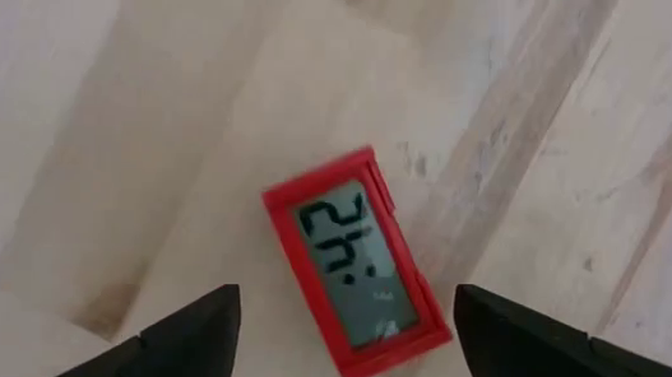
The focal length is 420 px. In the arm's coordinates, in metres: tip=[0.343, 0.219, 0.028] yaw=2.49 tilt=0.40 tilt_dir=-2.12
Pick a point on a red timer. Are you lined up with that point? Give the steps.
Red timer: at (362, 283)
Where the gripper would land: (345, 294)
Error right in the picture ≈ 0.005 m
Error up in the picture ≈ 0.004 m
Picture right, in the arm's axes = (cos(yaw), sin(yaw)) = (cos(2.49), sin(2.49)) = (-0.795, 0.606)
Picture up, in the arm's axes = (-sin(yaw), cos(yaw)) = (-0.606, -0.795)
Move = error right × picture right + error up × picture up = 0.005 × (-0.795, 0.606) + 0.004 × (-0.606, -0.795) = (-0.006, 0.000) m
Target = tip + move = (0.343, 0.219) + (-0.006, 0.000) = (0.337, 0.219) m
Length of the move = √((-0.006)² + 0.000²) = 0.006 m
Lined up (within 0.02 m)? 0.006 < 0.02, so yes
